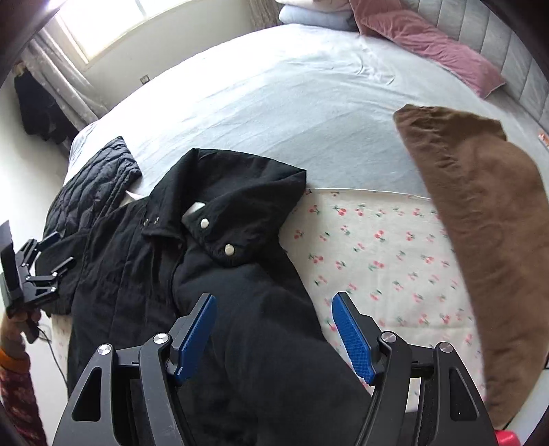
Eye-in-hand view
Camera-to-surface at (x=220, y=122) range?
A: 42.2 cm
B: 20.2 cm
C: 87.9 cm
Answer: A: 42.2 cm
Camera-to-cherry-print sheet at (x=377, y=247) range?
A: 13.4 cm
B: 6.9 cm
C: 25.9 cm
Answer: C: 25.9 cm
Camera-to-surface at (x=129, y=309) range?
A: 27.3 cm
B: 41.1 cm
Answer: A: 27.3 cm
